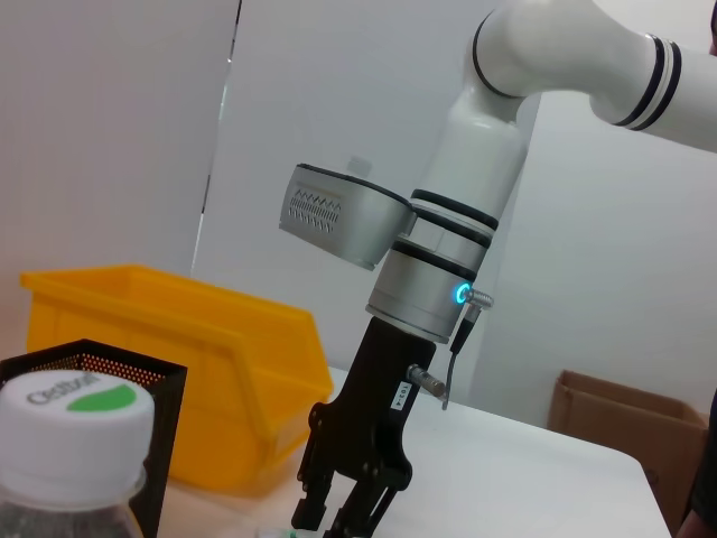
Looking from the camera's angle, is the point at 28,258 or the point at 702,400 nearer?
the point at 28,258

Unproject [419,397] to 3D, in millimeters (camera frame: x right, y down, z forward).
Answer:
(80, 147, 802)

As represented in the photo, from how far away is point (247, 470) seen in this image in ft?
1.531

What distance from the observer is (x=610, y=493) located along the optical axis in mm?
634

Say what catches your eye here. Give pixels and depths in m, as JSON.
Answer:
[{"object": "yellow storage bin", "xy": [168, 336], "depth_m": 0.466}, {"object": "cardboard box", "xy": [599, 420], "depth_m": 2.308}]

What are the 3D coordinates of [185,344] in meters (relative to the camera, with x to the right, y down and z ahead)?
(-0.112, 0.049, 0.463)

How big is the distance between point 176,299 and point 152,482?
0.238 meters

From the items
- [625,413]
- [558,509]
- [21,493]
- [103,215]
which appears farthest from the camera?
[625,413]

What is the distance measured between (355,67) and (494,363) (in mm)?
1957

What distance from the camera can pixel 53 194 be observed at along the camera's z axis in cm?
64.5

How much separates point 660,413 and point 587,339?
370mm

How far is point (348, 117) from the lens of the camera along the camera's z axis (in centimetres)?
86.7

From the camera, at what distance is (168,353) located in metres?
0.469

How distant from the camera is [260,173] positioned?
0.897 m

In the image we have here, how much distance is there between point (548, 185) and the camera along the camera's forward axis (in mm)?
2537

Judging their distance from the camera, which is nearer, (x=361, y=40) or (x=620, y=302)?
(x=361, y=40)

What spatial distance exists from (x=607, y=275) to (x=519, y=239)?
34.3 centimetres

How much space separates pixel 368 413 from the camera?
16.21 inches
